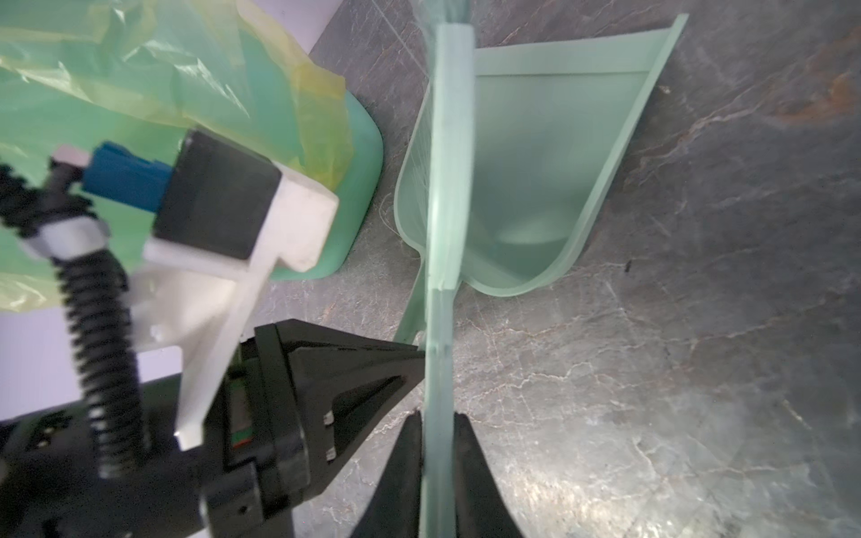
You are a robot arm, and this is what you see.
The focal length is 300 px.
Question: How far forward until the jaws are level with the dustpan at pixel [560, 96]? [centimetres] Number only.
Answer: 12

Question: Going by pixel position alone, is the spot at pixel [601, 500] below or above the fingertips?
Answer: below

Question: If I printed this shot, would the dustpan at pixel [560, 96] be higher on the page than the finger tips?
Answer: yes

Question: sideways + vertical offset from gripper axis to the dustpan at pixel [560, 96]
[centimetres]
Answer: 7 right; 9 up

